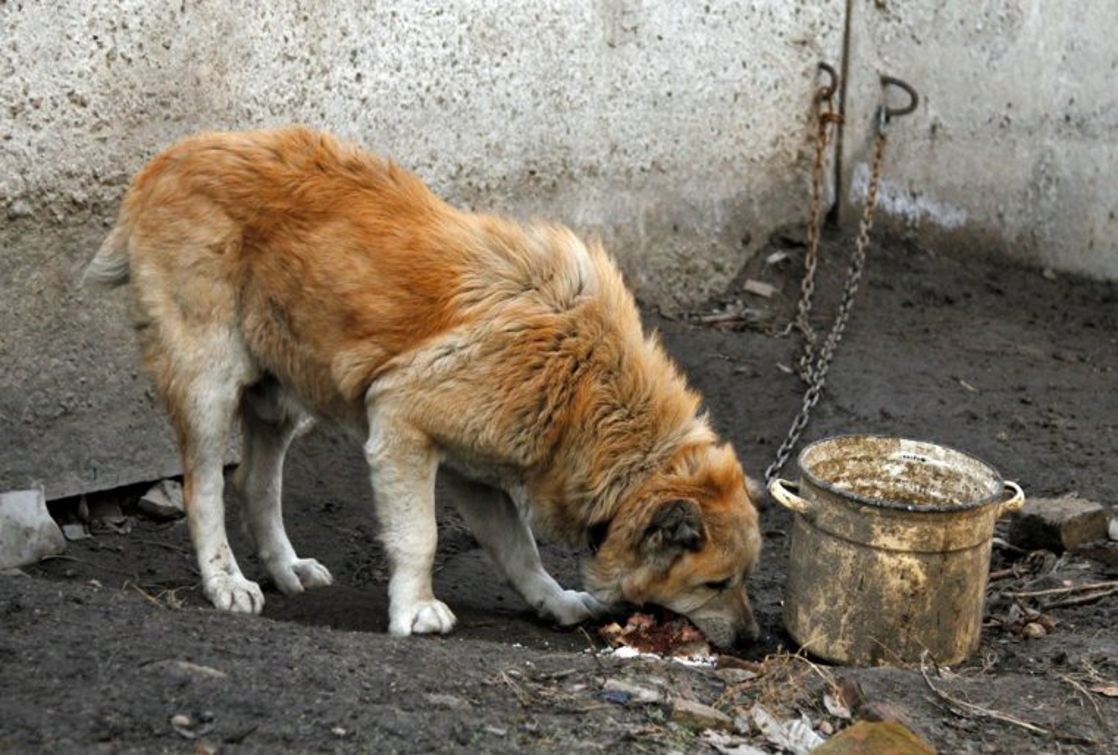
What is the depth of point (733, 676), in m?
5.059
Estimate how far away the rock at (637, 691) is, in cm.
476.2
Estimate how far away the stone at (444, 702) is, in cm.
453.1
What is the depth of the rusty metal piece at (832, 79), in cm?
968.8
